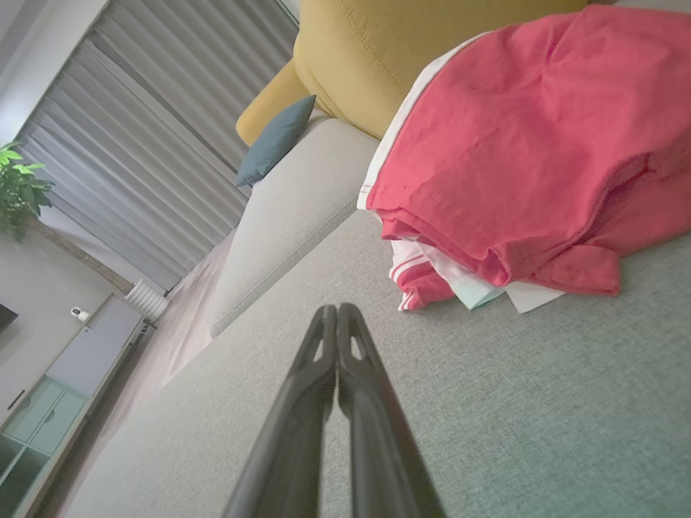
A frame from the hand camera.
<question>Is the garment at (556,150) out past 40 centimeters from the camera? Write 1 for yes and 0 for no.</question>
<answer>0</answer>
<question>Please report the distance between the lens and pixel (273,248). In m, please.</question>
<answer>0.720 meters</answer>
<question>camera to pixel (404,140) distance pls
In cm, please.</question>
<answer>24.3 centimeters</answer>
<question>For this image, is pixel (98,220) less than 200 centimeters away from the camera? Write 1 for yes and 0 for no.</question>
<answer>0</answer>
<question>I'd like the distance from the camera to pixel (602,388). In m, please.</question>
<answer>0.141 meters</answer>
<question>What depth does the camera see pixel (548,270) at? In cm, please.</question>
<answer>16.9 centimeters</answer>
